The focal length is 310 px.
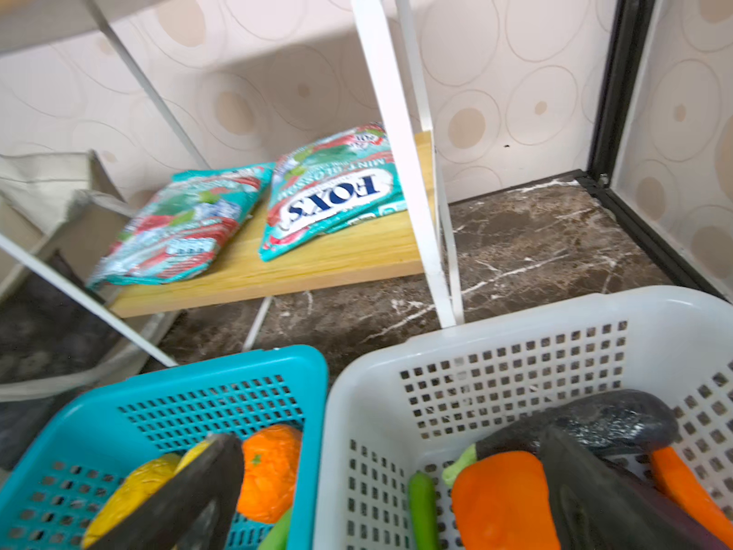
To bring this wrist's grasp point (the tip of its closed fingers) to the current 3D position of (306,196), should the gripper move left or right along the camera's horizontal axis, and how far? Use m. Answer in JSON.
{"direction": "left", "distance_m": 0.054}

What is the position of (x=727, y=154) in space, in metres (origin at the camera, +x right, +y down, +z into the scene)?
(0.375, -0.118, 0.285)

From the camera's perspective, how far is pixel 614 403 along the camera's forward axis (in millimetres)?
199

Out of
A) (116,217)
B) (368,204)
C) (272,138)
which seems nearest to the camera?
(368,204)

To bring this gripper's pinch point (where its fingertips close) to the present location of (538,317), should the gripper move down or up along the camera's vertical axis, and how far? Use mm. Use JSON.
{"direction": "up", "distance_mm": 22}

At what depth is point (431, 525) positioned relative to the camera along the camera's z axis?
0.22m

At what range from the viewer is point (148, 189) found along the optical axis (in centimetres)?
56.3

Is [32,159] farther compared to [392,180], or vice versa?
[32,159]

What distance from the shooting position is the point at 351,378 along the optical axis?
8.79 inches

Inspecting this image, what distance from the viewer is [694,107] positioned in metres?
0.31

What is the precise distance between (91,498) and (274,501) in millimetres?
178

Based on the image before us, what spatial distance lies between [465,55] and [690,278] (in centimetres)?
38.9

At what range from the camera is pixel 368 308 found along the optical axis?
16.19 inches

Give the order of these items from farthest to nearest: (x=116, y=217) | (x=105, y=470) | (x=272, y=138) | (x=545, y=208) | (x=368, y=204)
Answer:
(x=272, y=138) > (x=545, y=208) > (x=116, y=217) > (x=105, y=470) > (x=368, y=204)

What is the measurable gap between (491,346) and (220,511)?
17.8 centimetres

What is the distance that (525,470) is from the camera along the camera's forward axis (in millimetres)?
180

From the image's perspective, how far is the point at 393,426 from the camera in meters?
0.24

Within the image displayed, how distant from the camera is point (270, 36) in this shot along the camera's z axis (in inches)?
16.09

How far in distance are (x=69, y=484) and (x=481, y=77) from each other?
24.22 inches

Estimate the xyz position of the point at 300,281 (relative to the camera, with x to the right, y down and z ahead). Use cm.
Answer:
(-4.6, 0.4, 22.6)

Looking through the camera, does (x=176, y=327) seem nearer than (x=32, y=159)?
No

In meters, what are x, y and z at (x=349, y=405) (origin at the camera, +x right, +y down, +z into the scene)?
(-0.011, 0.085, 0.215)

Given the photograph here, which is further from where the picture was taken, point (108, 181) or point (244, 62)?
point (244, 62)

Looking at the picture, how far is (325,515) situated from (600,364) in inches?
8.12

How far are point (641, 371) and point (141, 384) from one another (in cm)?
40.8

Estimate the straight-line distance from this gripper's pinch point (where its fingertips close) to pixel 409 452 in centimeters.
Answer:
18.6

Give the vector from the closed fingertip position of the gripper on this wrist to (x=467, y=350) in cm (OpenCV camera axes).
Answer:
(6.5, 0.1, 12.0)
